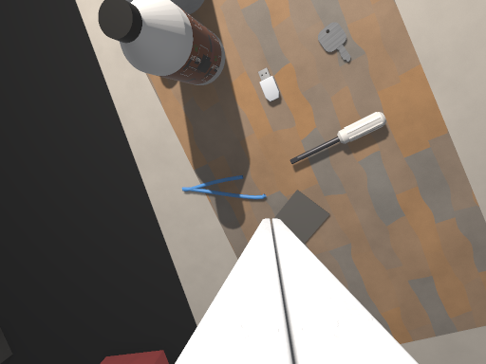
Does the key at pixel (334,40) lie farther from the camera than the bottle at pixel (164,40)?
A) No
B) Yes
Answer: B)
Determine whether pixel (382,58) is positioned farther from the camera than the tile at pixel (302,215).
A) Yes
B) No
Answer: B)
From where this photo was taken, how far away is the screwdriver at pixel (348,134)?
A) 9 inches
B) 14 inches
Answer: B)
